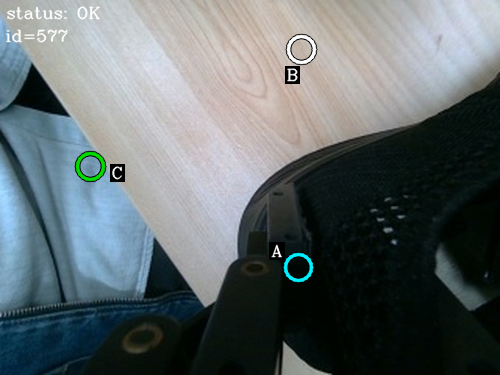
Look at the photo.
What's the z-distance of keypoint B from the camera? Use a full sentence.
In camera coordinates, keypoint B has a depth of 209 mm.
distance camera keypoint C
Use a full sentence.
From the viewpoint of this photo, keypoint C is 322 mm away.
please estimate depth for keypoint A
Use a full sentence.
The scene depth at keypoint A is 81 mm.
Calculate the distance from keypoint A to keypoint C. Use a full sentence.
The segment joining keypoint A and keypoint C has a length of 290 mm.
